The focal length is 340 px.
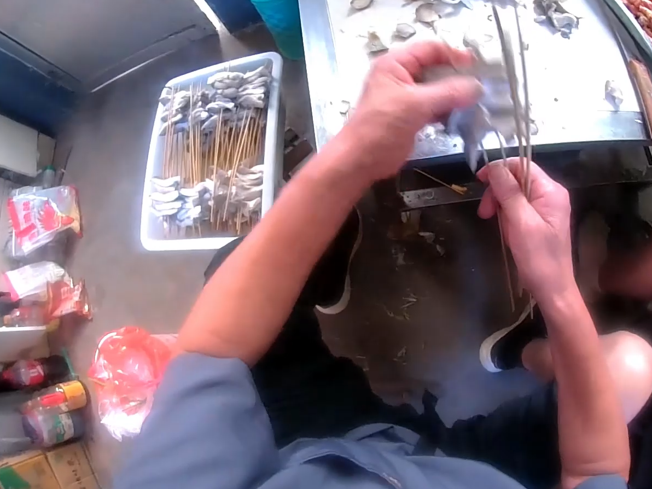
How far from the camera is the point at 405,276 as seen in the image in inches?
30.78

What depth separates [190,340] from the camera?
0.891 feet

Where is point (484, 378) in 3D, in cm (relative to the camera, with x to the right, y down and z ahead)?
(37.0, 31.2, 67.8)

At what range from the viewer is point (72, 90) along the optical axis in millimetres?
1017

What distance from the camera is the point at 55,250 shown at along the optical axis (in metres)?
1.001

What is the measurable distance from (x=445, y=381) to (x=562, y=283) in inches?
23.03

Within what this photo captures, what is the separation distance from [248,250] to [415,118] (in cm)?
16.2

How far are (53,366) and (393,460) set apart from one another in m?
1.327

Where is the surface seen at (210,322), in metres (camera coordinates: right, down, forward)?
(-0.098, 0.065, 0.266)

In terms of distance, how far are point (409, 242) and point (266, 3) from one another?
2.324 feet

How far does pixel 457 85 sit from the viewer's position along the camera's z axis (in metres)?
0.210

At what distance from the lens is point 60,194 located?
99.0cm

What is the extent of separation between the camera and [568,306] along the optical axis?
211 millimetres

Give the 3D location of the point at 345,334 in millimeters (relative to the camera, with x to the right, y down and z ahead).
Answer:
(47, 218, 796)

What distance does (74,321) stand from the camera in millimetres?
971

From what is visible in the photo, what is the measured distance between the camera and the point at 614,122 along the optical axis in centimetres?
25.9

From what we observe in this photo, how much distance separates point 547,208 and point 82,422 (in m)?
1.546
